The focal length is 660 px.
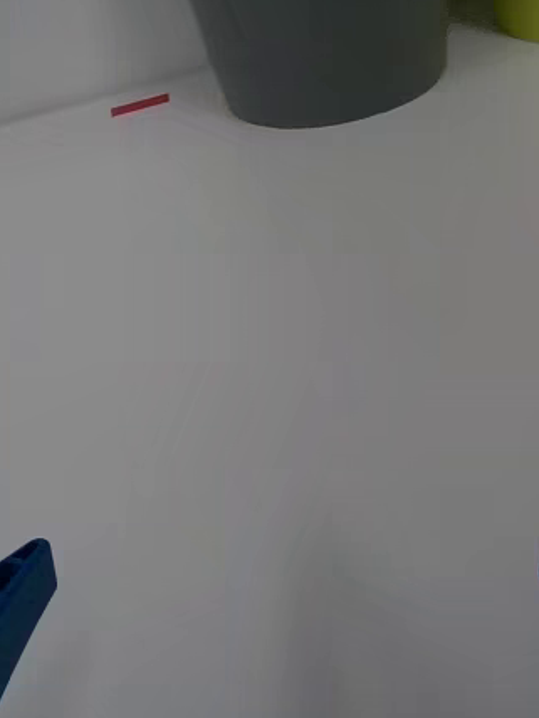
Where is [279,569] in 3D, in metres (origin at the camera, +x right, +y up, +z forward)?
(0.003, -0.062, 0.194)

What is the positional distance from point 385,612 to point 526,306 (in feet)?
0.444

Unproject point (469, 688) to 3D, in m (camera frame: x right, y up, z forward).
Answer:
(0.049, -0.081, 0.158)

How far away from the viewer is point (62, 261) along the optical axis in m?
0.358

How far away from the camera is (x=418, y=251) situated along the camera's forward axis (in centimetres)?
29.5

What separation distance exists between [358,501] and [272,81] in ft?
0.956

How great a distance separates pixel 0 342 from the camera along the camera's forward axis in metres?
0.313

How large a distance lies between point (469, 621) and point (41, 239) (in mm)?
311

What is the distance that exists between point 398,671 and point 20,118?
0.522 meters

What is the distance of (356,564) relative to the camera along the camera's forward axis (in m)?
0.189

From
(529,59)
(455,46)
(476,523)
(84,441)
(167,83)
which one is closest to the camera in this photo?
(476,523)

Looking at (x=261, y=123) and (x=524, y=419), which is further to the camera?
(x=261, y=123)

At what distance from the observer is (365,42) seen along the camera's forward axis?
1.243 feet

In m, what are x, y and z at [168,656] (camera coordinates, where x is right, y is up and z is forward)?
(-0.028, -0.082, 0.182)

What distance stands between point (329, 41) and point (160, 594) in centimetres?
31.6

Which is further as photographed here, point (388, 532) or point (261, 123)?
point (261, 123)

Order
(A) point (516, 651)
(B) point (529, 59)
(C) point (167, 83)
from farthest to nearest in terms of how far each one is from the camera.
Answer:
(C) point (167, 83) → (B) point (529, 59) → (A) point (516, 651)

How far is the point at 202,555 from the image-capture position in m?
0.204

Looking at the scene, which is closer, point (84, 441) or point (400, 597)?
point (400, 597)

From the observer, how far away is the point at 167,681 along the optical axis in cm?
17.7

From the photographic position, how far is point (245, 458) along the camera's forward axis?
22.8 cm

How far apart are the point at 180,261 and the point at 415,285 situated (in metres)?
0.121

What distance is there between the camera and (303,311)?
281 mm
